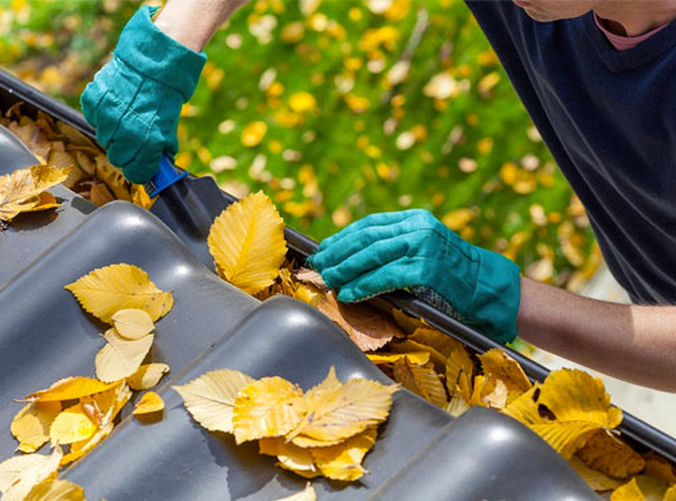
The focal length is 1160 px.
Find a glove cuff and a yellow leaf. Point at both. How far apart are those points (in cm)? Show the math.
Glove cuff: pixel (496, 296), depth ≈ 127.4 cm
Yellow leaf: pixel (566, 410), depth ≈ 105.6 cm
Offset in the image plane ≈ 10.1 cm
Depth offset = 127.4 − 105.6 = 21.8 cm
Straight-line distance = √(offset in the image plane² + depth offset²) = √(10.1² + 21.8²) = 24.0 cm
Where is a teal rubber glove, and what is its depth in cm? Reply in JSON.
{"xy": [422, 266], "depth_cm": 121.5}
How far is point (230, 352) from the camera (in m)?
1.05
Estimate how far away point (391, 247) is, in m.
1.23
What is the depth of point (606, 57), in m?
1.34
